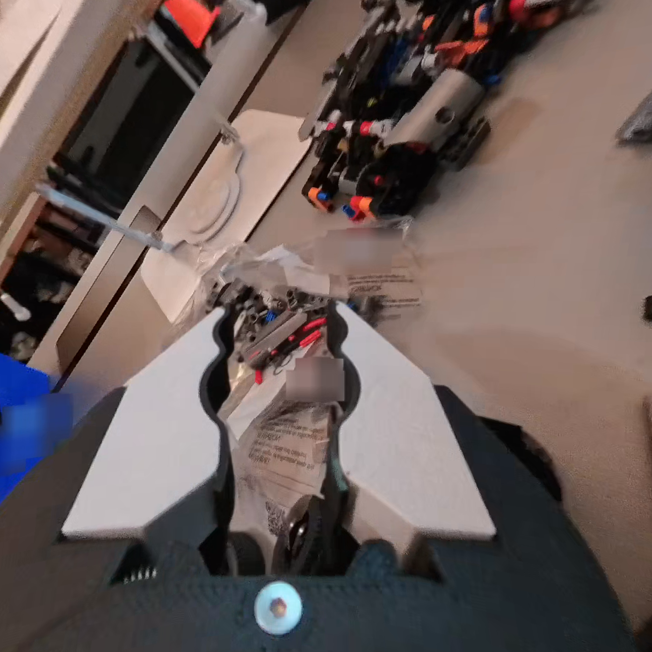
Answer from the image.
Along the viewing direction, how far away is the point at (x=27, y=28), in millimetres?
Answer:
approx. 225 millimeters
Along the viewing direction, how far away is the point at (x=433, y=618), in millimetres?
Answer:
approx. 48 millimeters
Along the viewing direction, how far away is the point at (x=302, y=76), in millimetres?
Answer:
approx. 397 millimeters
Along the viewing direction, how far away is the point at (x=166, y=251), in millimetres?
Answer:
approx. 411 millimeters
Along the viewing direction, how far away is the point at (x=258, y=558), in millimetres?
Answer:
approx. 205 millimeters
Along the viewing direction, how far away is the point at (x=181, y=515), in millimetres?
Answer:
approx. 61 millimeters
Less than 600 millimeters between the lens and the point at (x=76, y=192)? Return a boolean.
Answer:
false
